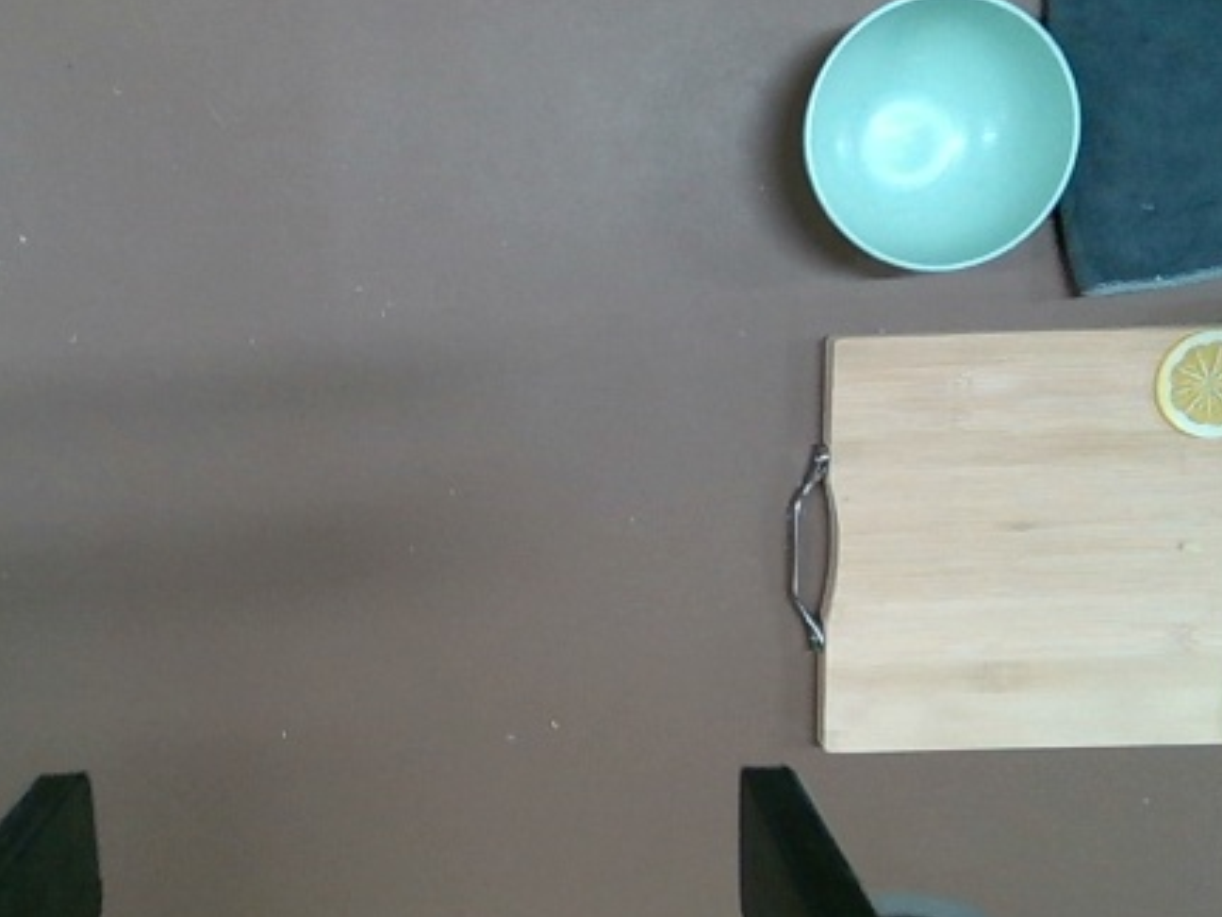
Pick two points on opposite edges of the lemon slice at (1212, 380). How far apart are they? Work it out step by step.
True size ~ 5.7 cm
Opposite edges: (1212, 332), (1212, 437)
Apparent size = 437 - 332 = 105 px
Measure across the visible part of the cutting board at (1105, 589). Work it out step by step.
True size ~ 23.6 cm
Opposite edges: (1100, 332), (1109, 745)
Apparent size = sqrt((1109 - 1100)**2 + (745 - 332)**2) = 413 px
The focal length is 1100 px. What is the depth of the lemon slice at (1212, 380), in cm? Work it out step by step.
Depth = focal length * true size / apparent size = 1100 * 5.7 / 105 = 59.7 cm
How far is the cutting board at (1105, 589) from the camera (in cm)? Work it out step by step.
Depth = focal length * true size / apparent size = 1100 * 23.6 / 413 = 62.9 cm
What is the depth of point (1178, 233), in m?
0.581
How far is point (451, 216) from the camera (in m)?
0.587
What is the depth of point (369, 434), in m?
0.605
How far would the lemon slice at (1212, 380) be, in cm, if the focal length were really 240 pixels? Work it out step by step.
Depth = focal length * true size / apparent size = 240 * 5.7 / 105 = 13.0 cm
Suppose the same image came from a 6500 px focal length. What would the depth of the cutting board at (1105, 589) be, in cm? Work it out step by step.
Depth = focal length * true size / apparent size = 6500 * 23.6 / 413 = 371.4 cm
